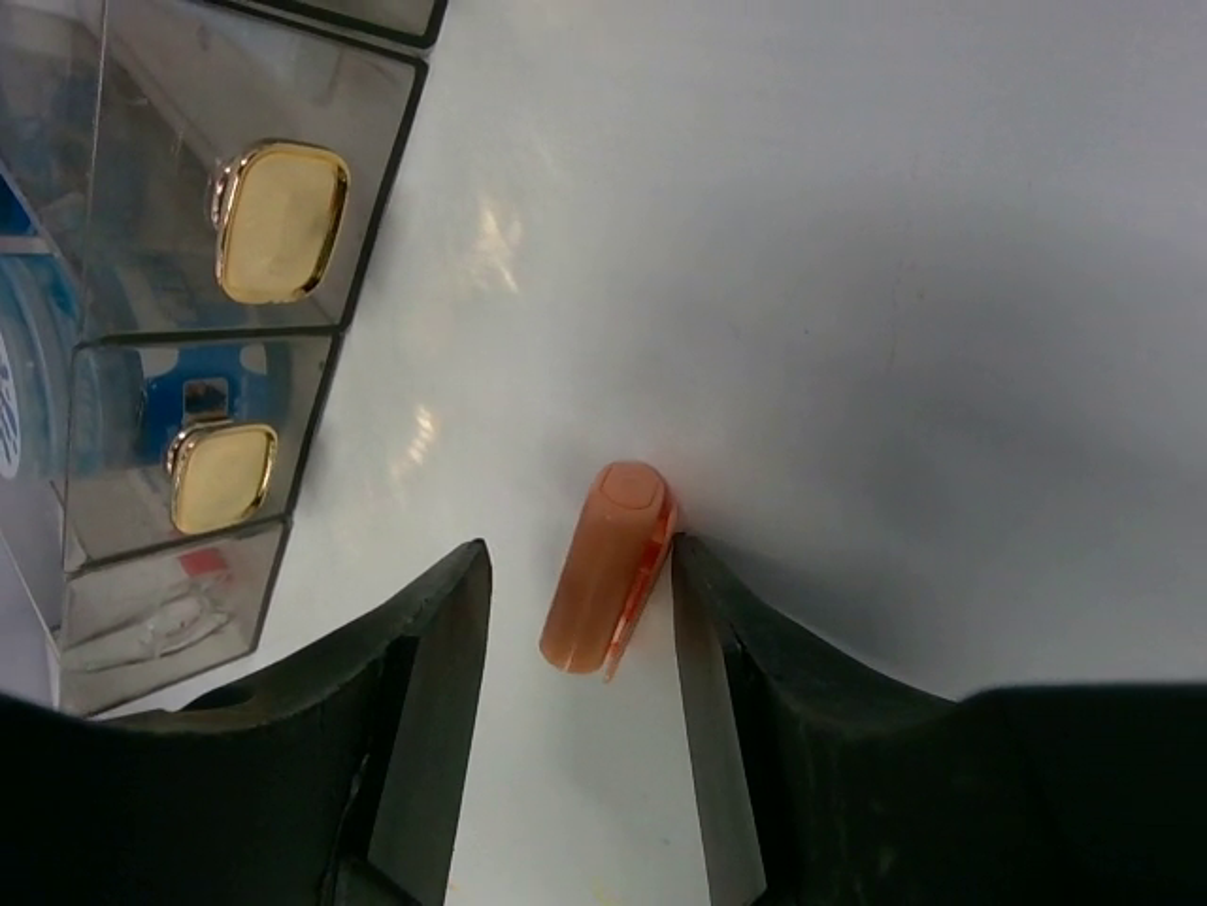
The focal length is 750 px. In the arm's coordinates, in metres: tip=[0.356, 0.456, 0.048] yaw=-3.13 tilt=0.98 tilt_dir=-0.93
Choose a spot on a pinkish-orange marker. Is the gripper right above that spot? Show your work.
Pinkish-orange marker: pixel (627, 523)
Where the gripper would land: (581, 555)
Error right in the picture: about 0.011 m
Error up in the picture: about 0.007 m
Picture right, in the arm's axes = (cos(yaw), sin(yaw)) = (cos(-3.13), sin(-3.13)) = (-1.000, -0.012)
Picture up, in the arm's axes = (-sin(yaw), cos(yaw)) = (0.012, -1.000)
Move = error right * picture right + error up * picture up = 0.011 * (-1.000, -0.012) + 0.007 * (0.012, -1.000) = (-0.011, -0.007) m
Target = tip + move = (0.356, 0.456) + (-0.011, -0.007) = (0.345, 0.449) m
Distance to move = sqrt((-0.011)^2 + (-0.007)^2) = 0.013 m
Lined up (within 0.02 m)? 0.013 < 0.02, so yes
